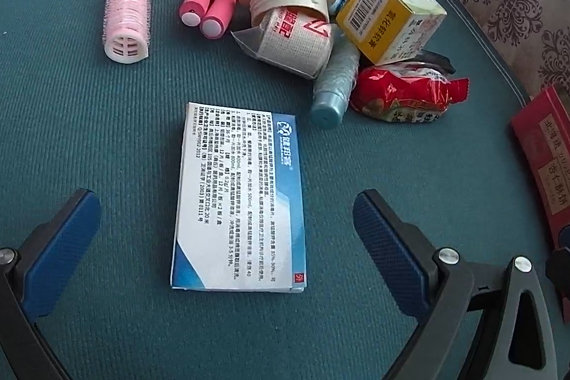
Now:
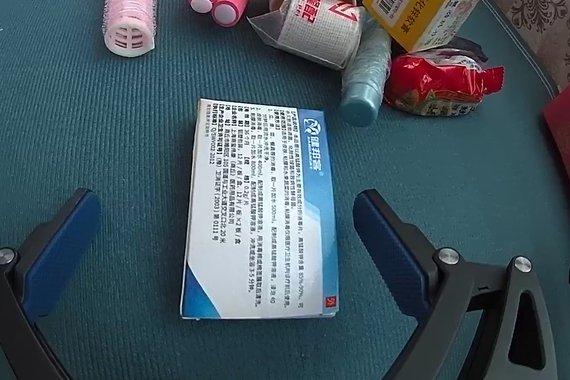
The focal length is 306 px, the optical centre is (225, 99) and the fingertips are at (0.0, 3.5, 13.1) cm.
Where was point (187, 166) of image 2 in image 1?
[177, 160]
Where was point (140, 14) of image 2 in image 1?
[137, 26]
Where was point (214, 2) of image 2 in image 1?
[201, 17]
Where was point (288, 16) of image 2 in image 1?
[267, 32]
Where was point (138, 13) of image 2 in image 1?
[135, 25]
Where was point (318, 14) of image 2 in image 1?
[294, 30]
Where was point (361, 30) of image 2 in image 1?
[332, 45]
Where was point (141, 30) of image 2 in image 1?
[137, 39]
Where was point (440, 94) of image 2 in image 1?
[404, 102]
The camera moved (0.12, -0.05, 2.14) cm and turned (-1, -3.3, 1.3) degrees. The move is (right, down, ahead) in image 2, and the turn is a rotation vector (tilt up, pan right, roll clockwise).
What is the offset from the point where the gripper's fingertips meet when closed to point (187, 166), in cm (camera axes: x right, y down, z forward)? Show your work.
Same point in image 1: (177, 160)
Lens distortion: small
With the camera's turn undone = (177, 160) rotated by (1, 3.3, -1.3) degrees = (196, 155)
Parallax in y = 155 − 166 = -11 px
Pixels from centre = 155 − 99 = 56 px
Depth = (focal length × move down − pixels from centre × move ahead) / parallax = (306 × (-0.05) − 56 × 2.14) / (-11) = (-15.3 − 119.84) / (-11) = -135.14 / (-11) = 12.3 cm
Right of the camera = (x − centre x) × depth / focal length = (187 − 225) × 12.3 / 306 = -1.5 cm
Down from the camera = (y − centre y) × depth / focal length = (166 − 99) × 12.3 / 306 = 2.7 cm
From the fingertips = (right, down, depth) − fingertips = (-1.5, 2.7, 12.3) − (0.0, 3.5, 13.1) = (-1.5, -0.8, -0.8) cm
Between the fingers? yes
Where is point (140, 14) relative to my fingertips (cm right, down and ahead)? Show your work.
Same point in image 1: (137, 26)
Lens distortion: small
With the camera's turn undone = (137, 26) rotated by (1, 3.3, -1.3) degrees = (154, 23)
Parallax in x = 154 − 140 = 14 px
Pixels from centre = 154 − 225 = -71 px
Depth = (focal length × move right − pixels from centre × move ahead) / parallax = (306 × 0.12 − (-71) × 2.14) / 14 = (36.72 − (-151.94)) / 14 = 188.66 / 14 = 13.5 cm
Right of the camera ≈ -4.0 cm
Down from the camera ≈ -4.0 cm
From the fingertips = (right, down, depth) − fingertips = (-4.0, -4.0, 13.5) − (0.0, 3.5, 13.1) = (-4.0, -7.5, 0.4) cm
Between the fingers? no
